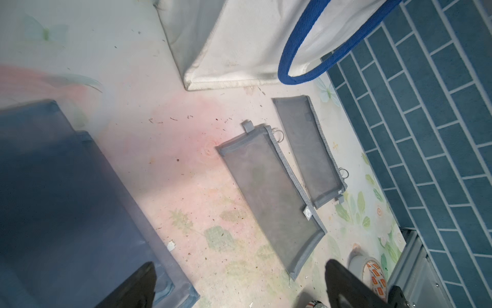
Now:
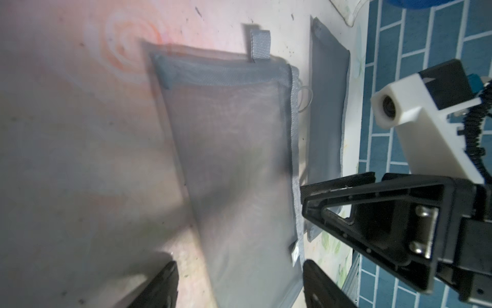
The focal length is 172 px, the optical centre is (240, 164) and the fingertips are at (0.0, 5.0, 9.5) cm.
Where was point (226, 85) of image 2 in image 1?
[242, 146]
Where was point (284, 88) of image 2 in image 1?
[266, 135]
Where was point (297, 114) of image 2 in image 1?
[277, 144]
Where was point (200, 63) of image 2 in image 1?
[230, 145]
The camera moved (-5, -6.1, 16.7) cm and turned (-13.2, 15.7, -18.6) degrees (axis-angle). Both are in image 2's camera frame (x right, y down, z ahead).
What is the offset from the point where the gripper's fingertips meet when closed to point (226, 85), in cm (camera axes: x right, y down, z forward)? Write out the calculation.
Match in image 1: (242, 146)
Lens distortion: small, but non-square pixels can throw off triangulation
Estimated depth ≈ 10.7 cm
Right of the camera ≈ -0.9 cm
Down from the camera ≈ -4.6 cm
From the fingertips = (right, down, depth) - fingertips = (-0.9, -4.6, 10.7) - (0.0, 5.0, 9.5) = (-0.9, -9.6, 1.2) cm
Between the fingers? no
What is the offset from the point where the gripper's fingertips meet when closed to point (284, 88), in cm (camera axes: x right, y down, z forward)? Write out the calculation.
Match in image 1: (266, 135)
Lens distortion: small
Without the rotation = (266, 135) rotated by (13.2, -15.7, 18.6) degrees = (234, 96)
Parallax in x = 234 - 284 = -50 px
Pixels from centre = 234 - 240 = -6 px
Depth = (focal length * move right - pixels from centre * move ahead) / parallax = (172 * (-5) - (-6) * 16.7) / (-50) = (-860 - (-100.2)) / (-50) = -759.8 / (-50) = 15.2 cm
Right of the camera ≈ 3.8 cm
Down from the camera ≈ -6.3 cm
From the fingertips = (right, down, depth) - fingertips = (3.8, -6.3, 15.2) - (0.0, 5.0, 9.5) = (3.8, -11.3, 5.7) cm
Between the fingers? no
